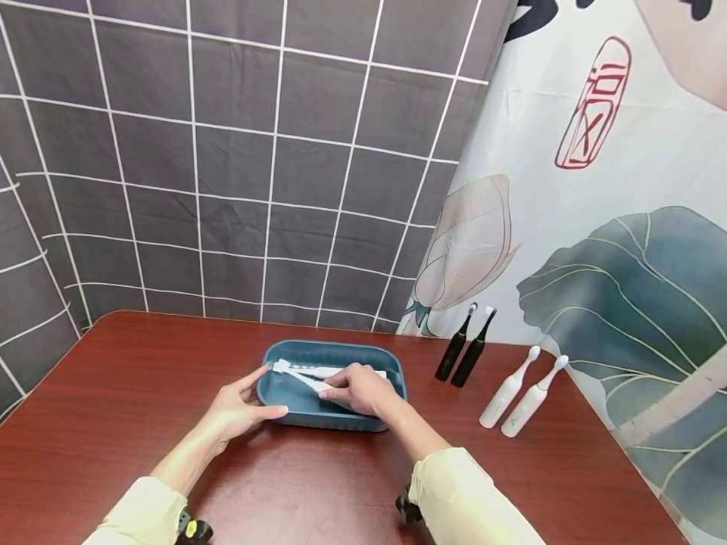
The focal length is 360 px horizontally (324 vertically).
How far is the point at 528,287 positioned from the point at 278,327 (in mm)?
532

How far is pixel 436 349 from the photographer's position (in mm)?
798

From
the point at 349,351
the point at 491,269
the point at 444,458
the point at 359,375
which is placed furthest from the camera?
the point at 491,269

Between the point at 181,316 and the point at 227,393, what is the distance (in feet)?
1.03

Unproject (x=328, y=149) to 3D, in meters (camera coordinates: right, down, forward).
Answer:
(-0.058, -0.223, 0.579)

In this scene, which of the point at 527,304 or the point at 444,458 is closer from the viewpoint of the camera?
the point at 444,458

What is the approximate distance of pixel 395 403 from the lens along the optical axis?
507 millimetres

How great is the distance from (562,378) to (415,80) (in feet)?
2.24

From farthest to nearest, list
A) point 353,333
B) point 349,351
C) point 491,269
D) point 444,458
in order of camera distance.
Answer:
1. point 353,333
2. point 491,269
3. point 349,351
4. point 444,458

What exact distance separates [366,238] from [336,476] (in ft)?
1.41

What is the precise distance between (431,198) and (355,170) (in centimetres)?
14.3

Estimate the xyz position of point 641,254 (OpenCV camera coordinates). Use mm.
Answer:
(481, -35, 676)

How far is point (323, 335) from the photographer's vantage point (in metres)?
0.81

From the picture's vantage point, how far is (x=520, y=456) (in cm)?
60.0

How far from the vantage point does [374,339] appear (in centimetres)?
80.7

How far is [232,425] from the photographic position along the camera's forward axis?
1.457ft

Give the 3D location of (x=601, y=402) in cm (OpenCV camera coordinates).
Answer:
(44.1, 27.0, 71.7)

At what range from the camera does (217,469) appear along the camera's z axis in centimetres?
48.9

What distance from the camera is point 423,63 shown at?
0.52 meters

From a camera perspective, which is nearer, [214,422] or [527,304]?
[214,422]

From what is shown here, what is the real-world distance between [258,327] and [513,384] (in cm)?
49.9

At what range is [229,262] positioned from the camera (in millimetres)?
676

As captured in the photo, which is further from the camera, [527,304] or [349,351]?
[527,304]
